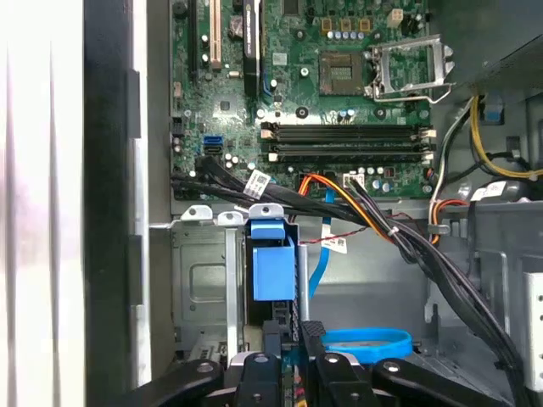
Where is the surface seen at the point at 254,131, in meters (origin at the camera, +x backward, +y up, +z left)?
(-0.311, 0.069, 0.014)

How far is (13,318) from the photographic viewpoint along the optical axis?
1.026 feet

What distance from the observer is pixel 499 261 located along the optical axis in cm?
24.1

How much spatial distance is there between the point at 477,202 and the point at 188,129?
246 millimetres

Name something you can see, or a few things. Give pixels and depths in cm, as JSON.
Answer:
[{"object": "silver bay walls", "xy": [232, 288], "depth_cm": 17.0}]

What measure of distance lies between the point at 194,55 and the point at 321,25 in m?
0.12

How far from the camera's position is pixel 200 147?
30.7cm

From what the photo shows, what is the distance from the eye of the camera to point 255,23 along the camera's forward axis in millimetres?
245

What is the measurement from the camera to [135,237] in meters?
0.15

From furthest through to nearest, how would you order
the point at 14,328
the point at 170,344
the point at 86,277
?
the point at 14,328
the point at 170,344
the point at 86,277

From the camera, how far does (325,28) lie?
0.32 m

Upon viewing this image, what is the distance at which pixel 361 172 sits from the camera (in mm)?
305

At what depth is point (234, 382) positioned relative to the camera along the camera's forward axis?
106 millimetres

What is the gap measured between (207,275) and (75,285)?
12.6 cm

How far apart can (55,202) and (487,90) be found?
1.358 ft

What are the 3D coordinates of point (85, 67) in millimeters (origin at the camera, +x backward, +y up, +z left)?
(-148, 62, 82)

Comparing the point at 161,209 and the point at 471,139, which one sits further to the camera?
the point at 471,139

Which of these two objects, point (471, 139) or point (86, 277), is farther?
point (471, 139)
